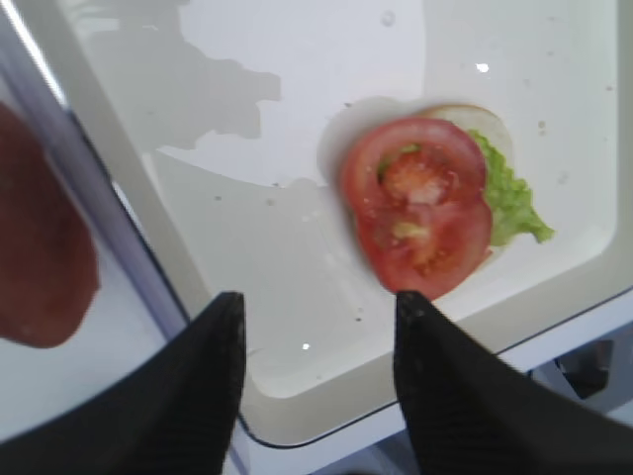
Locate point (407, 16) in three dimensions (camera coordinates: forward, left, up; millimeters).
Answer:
(203, -38, 83)

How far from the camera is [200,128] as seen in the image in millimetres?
197

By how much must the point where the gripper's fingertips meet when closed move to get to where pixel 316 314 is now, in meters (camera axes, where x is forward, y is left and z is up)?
(0.131, 0.002, -0.024)

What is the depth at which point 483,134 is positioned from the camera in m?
0.22

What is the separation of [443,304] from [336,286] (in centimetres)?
6.9

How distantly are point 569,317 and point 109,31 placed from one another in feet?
0.88

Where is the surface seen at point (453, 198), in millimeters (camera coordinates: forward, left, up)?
(215, -60, 7)

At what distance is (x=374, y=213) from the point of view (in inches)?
8.36

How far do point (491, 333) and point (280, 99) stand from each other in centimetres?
17.8

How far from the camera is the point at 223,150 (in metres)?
0.20

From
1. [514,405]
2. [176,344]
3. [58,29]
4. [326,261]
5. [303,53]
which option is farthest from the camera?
[326,261]

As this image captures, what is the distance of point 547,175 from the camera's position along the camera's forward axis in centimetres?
26.0

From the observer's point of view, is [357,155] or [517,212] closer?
[357,155]

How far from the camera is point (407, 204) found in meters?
0.21

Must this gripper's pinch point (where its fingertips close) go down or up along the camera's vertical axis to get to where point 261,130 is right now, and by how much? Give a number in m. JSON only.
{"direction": "up", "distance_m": 0.064}

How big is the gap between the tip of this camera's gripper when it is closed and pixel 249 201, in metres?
0.11

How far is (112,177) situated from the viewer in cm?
18.3

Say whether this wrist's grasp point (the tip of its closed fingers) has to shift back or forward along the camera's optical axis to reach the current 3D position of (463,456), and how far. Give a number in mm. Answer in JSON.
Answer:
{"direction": "back", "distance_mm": 49}

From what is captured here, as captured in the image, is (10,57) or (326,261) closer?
(10,57)

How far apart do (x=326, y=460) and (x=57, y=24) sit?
0.26 metres

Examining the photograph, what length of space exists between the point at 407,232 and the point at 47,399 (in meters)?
0.18

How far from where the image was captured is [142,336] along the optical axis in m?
0.23

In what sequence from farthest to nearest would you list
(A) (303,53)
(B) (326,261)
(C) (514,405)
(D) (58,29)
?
(B) (326,261)
(A) (303,53)
(D) (58,29)
(C) (514,405)

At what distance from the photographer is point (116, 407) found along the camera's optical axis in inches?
2.73

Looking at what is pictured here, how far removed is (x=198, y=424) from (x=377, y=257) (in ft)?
0.51

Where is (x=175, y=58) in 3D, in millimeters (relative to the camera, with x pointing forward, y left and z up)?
(183, 54, 59)
